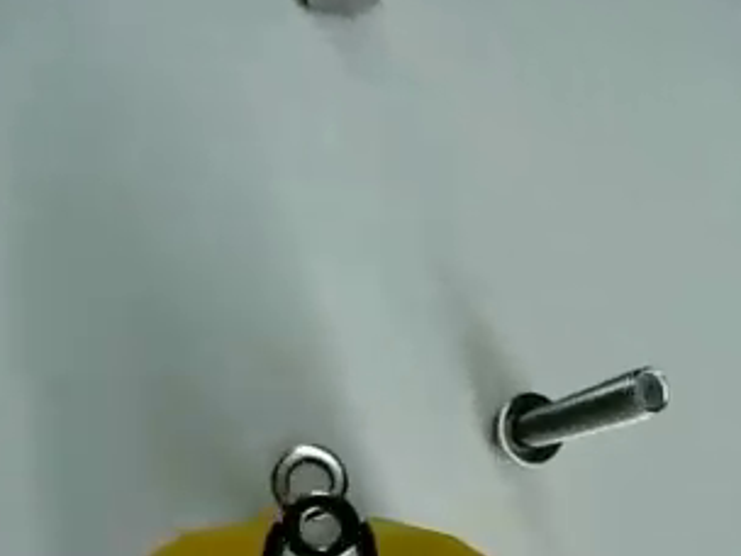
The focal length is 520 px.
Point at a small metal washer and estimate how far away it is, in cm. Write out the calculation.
Pixel: (303, 457)
Edge pixels: (272, 479), (342, 466)
Apparent size = sqrt((342 - 272)^2 + (479 - 466)^2) = 71 px
True size ≈ 1.8 cm
Depth = focal length * true size / apparent size = 520 * 1.8 / 71 = 13.2 cm
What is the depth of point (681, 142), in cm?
16.6
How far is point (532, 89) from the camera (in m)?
0.170
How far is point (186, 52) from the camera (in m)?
0.174
